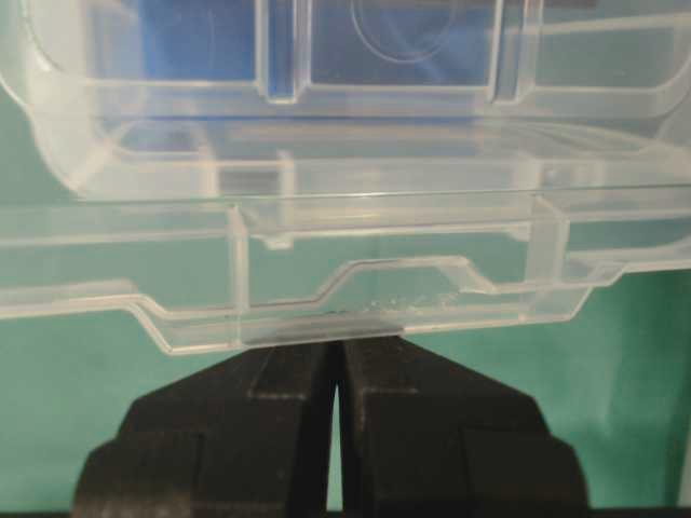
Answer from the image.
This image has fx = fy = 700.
Q1. Is pixel <583, 414> in front of pixel <65, 360>, as seen from the camera?
A1. no

